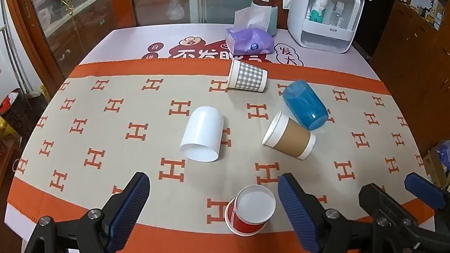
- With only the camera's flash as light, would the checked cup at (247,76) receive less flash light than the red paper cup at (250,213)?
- Yes.
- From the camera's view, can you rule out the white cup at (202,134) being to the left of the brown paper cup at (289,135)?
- No.
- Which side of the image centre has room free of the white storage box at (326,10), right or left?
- Left.
